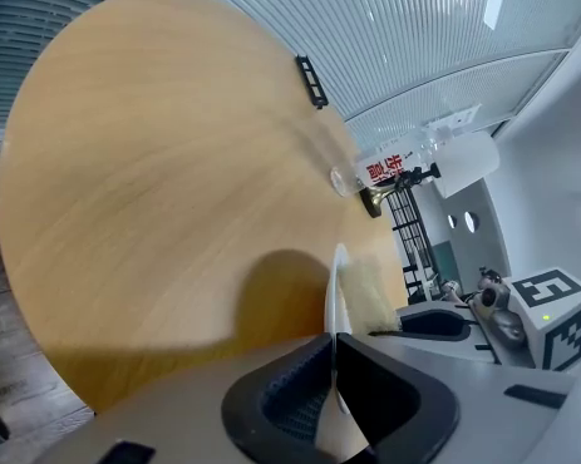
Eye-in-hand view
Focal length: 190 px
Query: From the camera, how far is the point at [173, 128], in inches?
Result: Maybe 4.9 in.
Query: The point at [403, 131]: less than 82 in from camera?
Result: Yep.
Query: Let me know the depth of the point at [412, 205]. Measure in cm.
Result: Around 246.2 cm.
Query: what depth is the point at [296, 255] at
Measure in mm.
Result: 188 mm or so.
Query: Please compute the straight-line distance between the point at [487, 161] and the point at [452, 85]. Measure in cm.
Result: I'd say 91.9 cm.
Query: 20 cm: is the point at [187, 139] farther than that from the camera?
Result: Nope.
